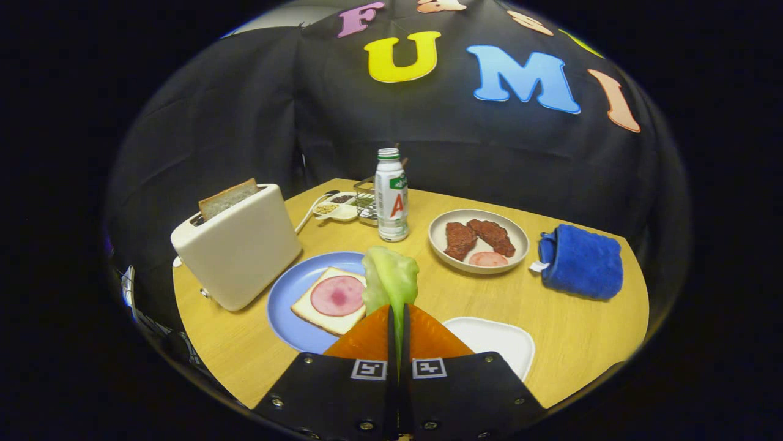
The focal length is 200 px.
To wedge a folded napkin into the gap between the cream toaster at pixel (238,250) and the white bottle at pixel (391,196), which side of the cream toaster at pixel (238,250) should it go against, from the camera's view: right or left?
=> right
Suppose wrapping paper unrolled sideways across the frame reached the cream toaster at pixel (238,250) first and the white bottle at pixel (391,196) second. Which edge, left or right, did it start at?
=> left
